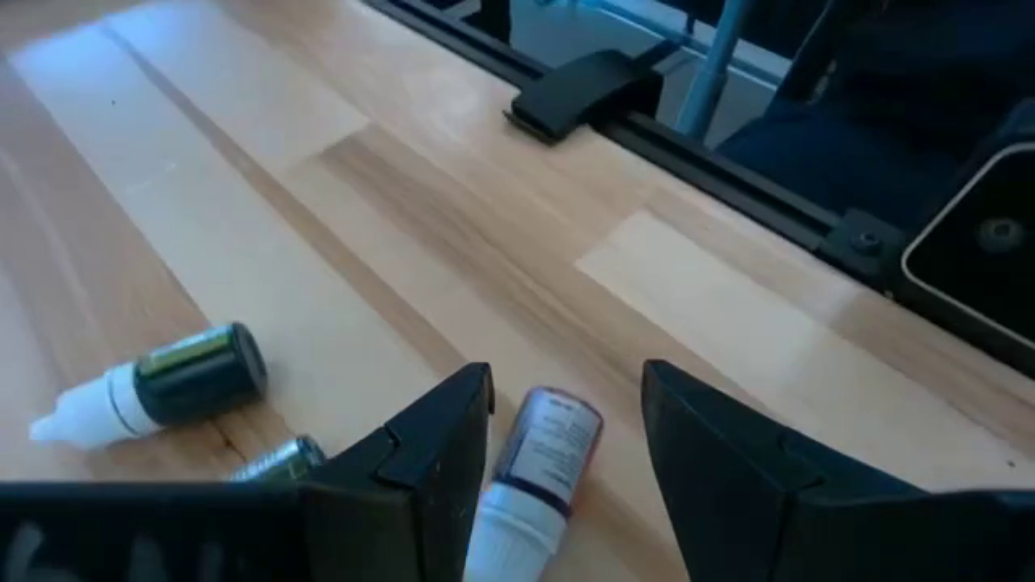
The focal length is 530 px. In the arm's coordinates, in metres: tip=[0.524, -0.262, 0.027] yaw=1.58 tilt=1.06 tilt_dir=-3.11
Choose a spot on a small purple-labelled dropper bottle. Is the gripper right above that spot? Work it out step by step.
Small purple-labelled dropper bottle: at (542, 461)
Going straight down, the gripper lands at: (568, 397)
Error right in the image ≈ -0.006 m
Error up in the image ≈ -0.014 m
Image right, in the arm's axes = (cos(yaw), sin(yaw)) = (cos(1.58), sin(1.58)) = (-0.009, 1.000)
Image up, in the arm's axes = (-sin(yaw), cos(yaw)) = (-1.000, -0.009)
Move = error right × image right + error up × image up = -0.006 × (-0.009, 1.000) + (-0.014) × (-1.000, -0.009) = (0.014, -0.006) m
Target = tip + move = (0.524, -0.262) + (0.014, -0.006) = (0.538, -0.268) m
Distance to move = √(0.014² + (-0.006)²) = 0.015 m
Lined up (within 0.02 m)? 0.015 < 0.02, so yes
